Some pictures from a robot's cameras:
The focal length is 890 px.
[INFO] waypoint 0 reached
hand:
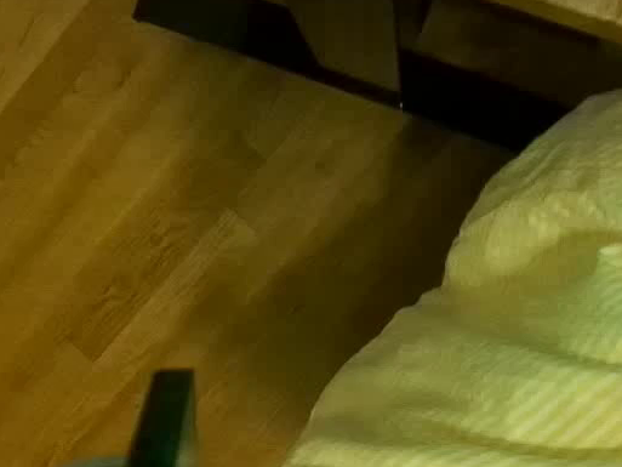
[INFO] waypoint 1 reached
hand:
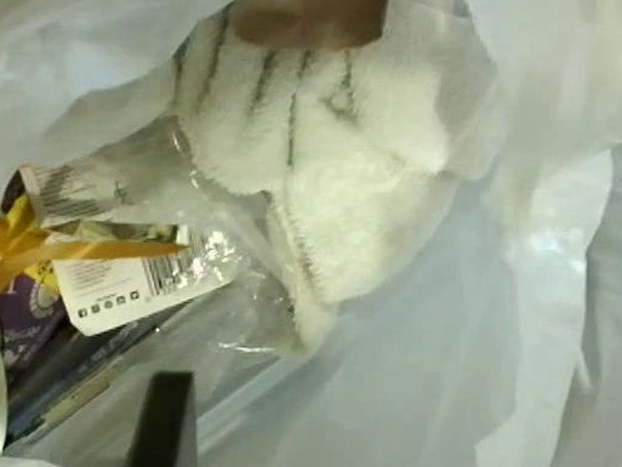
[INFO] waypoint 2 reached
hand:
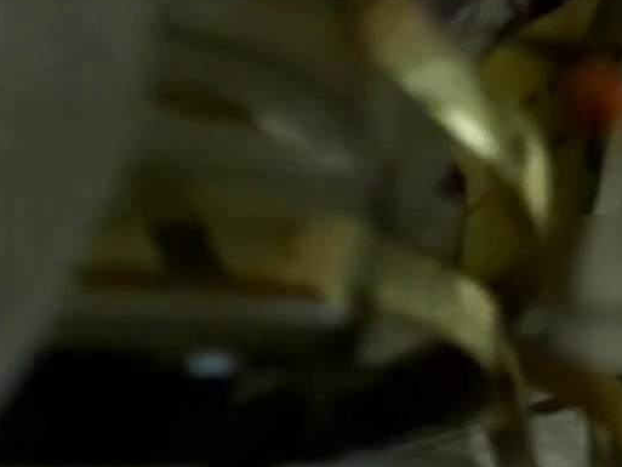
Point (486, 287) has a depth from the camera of 12.9 cm.
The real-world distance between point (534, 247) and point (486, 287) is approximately 0.9 cm.
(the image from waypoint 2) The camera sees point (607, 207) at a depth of 12.6 cm.
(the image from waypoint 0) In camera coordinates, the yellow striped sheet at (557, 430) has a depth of 43.4 cm.
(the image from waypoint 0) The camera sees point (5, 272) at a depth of 131.7 cm.
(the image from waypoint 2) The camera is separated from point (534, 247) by 12.8 cm.
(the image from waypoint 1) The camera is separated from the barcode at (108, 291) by 32.3 cm.
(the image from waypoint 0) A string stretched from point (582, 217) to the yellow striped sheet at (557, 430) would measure 13.3 cm.
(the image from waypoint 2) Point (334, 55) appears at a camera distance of 11.4 cm.
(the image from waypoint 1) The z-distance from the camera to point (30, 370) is 33.1 cm.
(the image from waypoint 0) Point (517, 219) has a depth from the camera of 57.0 cm.
